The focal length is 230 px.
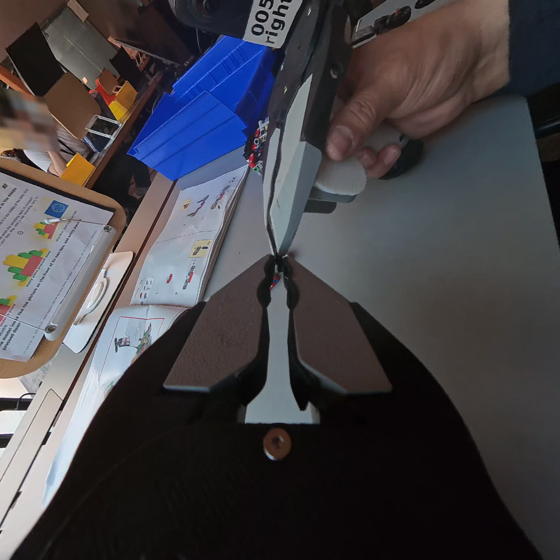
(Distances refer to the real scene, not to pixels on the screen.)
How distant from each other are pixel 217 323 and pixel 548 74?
0.849 ft

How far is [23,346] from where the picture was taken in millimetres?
351

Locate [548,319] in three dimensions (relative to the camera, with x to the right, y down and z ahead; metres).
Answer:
(0.143, 0.021, 0.125)

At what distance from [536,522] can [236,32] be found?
12.34 inches

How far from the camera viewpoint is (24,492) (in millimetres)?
348

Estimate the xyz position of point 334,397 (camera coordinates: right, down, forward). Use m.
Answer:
(0.015, 0.032, 0.064)

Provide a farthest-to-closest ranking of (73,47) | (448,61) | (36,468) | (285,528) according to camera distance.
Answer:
(73,47) > (36,468) > (448,61) > (285,528)

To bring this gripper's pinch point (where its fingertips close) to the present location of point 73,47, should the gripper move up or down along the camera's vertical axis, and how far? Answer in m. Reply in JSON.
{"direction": "up", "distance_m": 4.431}

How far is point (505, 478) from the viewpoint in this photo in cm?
11.1

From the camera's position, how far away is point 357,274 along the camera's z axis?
198 millimetres

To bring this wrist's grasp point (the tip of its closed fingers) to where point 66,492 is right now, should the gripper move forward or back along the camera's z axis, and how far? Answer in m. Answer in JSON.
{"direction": "back", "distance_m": 0.106}

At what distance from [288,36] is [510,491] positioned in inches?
11.78

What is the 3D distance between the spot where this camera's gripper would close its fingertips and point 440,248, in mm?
118

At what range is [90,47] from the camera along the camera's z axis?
183.94 inches

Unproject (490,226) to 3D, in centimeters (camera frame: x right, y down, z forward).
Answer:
(14.2, -3.6, 15.8)

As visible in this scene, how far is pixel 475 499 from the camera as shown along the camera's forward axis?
0.149 feet

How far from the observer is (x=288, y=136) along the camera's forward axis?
14.3 centimetres

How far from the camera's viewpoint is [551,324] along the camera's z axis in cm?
12.4

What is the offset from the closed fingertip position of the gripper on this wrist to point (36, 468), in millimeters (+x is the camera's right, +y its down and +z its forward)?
(-371, 302, 206)

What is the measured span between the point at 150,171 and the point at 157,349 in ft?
10.668

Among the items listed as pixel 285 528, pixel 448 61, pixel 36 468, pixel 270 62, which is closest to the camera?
pixel 285 528

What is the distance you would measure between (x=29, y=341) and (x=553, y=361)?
569 mm

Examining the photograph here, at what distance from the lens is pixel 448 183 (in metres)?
0.187

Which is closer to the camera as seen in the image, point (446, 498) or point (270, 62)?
point (446, 498)

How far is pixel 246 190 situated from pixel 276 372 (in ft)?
0.903

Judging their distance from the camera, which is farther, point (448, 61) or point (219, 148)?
point (219, 148)

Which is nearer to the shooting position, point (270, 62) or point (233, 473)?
point (233, 473)
